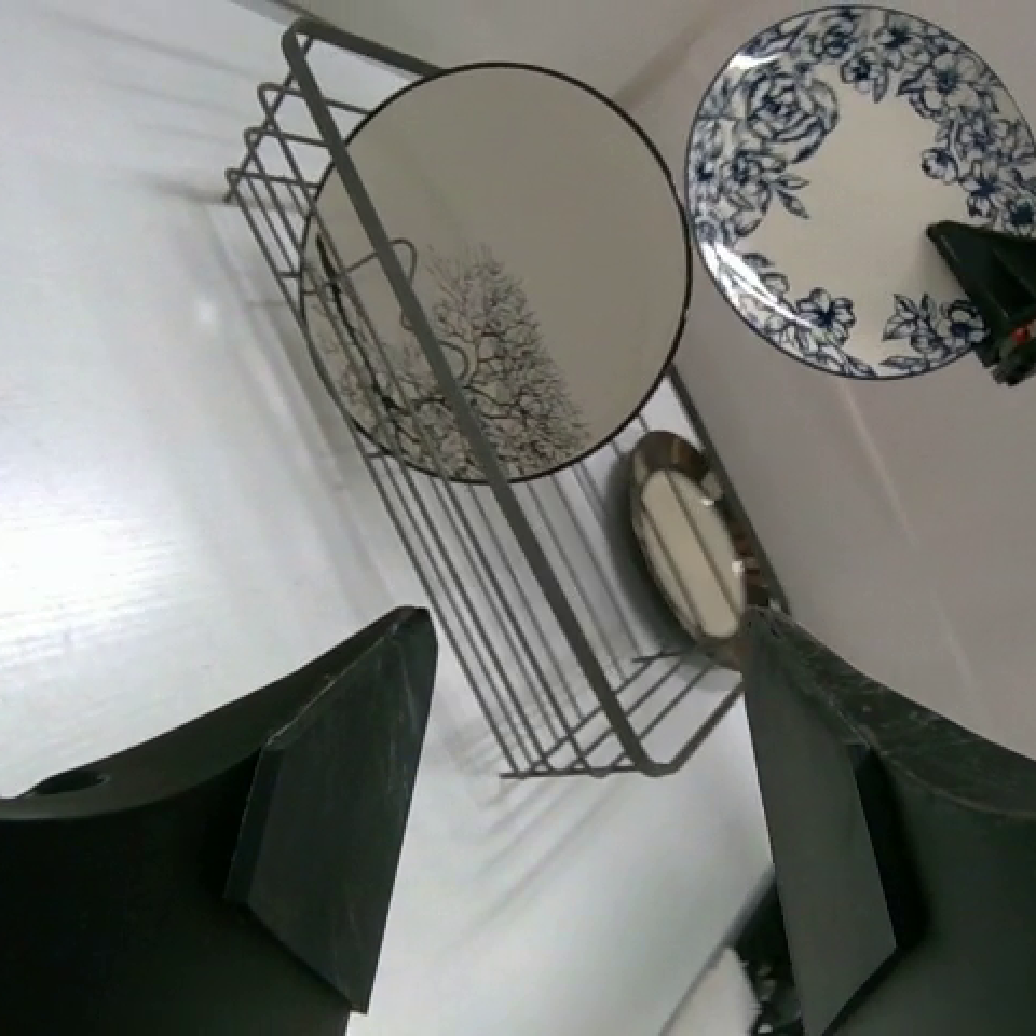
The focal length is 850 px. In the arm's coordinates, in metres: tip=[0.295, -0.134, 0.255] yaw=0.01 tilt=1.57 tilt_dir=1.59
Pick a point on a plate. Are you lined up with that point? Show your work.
Plate: at (853, 128)
Where the gripper would land if lowered vertically: (3, 888)
Offset right in the image: about 0.157 m
Offset up in the image: about 0.380 m
Image right, in the arm's axes = (cos(yaw), sin(yaw)) = (cos(0.01), sin(0.01)) = (1.000, 0.010)
Image up, in the arm's axes = (-sin(yaw), cos(yaw)) = (-0.010, 1.000)
Move = offset right * image right + offset up * image up = 0.157 * (1.000, 0.010) + 0.380 * (-0.010, 1.000) = (0.153, 0.382) m
Target = tip + move = (0.295, -0.134) + (0.153, 0.382) = (0.448, 0.248) m
Length of the move = sqrt(0.153^2 + 0.382^2) = 0.412 m
Lined up (within 0.02 m)? 0.412 >= 0.02, so no
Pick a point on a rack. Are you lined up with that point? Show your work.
Rack: at (497, 583)
Where the gripper would land if lowered vertically: (3, 888)
Offset right in the image: about 0.188 m
Offset up in the image: about 0.221 m
Image right, in the arm's axes = (cos(yaw), sin(yaw)) = (cos(0.01), sin(0.01)) = (1.000, 0.010)
Image up, in the arm's axes = (-sin(yaw), cos(yaw)) = (-0.010, 1.000)
Move = offset right * image right + offset up * image up = 0.188 * (1.000, 0.010) + 0.221 * (-0.010, 1.000) = (0.186, 0.223) m
Target = tip + move = (0.295, -0.134) + (0.186, 0.223) = (0.481, 0.089) m
Length of the move = sqrt(0.186^2 + 0.223^2) = 0.290 m
Lined up (within 0.02 m)? 0.290 >= 0.02, so no
